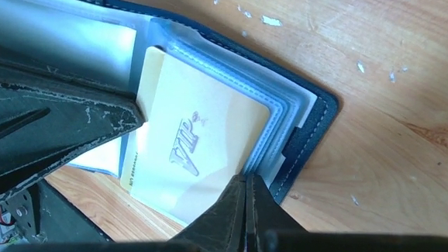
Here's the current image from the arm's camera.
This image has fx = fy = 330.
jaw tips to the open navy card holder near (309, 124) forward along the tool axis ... 0.7 cm
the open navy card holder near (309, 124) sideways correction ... right: 3.1 cm
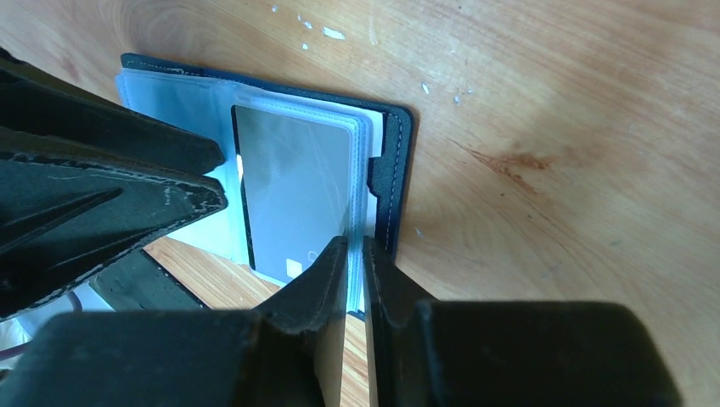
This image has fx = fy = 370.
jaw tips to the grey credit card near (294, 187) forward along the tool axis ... 2.2 cm
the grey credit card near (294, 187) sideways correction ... left: 2.0 cm
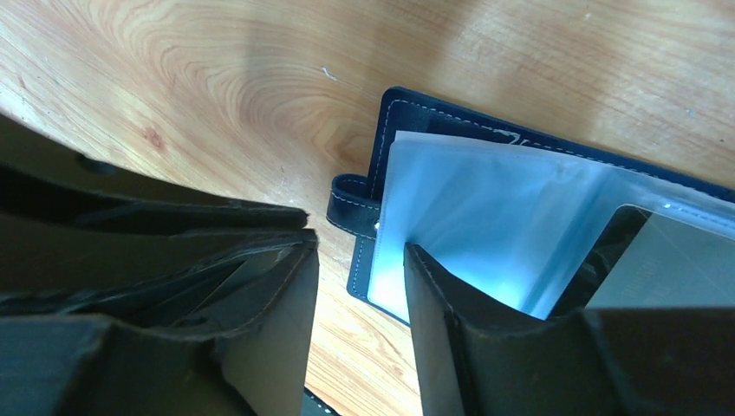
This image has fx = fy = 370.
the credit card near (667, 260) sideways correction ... right: 9.2 cm
